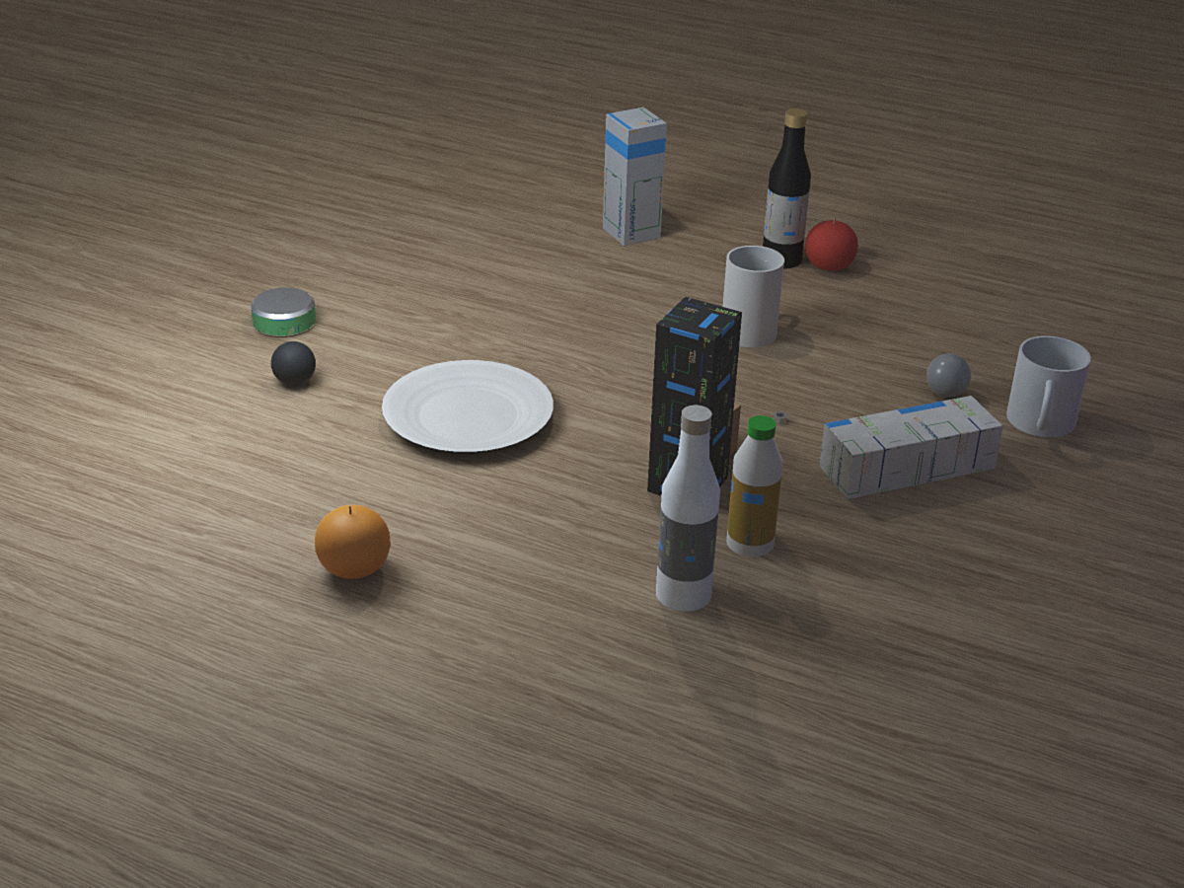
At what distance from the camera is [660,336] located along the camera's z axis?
5.833ft

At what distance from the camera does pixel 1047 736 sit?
61.91 inches

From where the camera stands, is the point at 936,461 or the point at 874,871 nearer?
the point at 874,871

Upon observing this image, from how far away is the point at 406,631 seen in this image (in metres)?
1.678

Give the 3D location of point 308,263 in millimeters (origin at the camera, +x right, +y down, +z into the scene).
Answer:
(-413, -262, 2354)

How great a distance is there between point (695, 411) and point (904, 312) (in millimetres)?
758

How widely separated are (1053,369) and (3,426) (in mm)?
1285

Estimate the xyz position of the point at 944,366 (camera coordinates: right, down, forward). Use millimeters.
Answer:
(449, -99, 2057)

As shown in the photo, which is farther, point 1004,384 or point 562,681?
point 1004,384

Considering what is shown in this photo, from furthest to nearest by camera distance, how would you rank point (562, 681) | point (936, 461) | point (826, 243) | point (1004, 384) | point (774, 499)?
1. point (826, 243)
2. point (1004, 384)
3. point (936, 461)
4. point (774, 499)
5. point (562, 681)

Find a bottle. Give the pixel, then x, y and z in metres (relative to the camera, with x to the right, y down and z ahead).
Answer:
(788, 192), at (0.282, -0.359, 2.311)

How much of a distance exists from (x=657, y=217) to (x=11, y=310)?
934mm

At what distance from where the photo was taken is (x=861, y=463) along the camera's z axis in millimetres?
1871

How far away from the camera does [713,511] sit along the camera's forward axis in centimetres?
165.8

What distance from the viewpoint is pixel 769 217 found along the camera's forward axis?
2.350 m

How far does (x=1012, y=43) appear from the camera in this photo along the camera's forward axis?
3207 mm

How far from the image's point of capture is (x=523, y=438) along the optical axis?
6.397 feet

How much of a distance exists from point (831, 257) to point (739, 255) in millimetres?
211
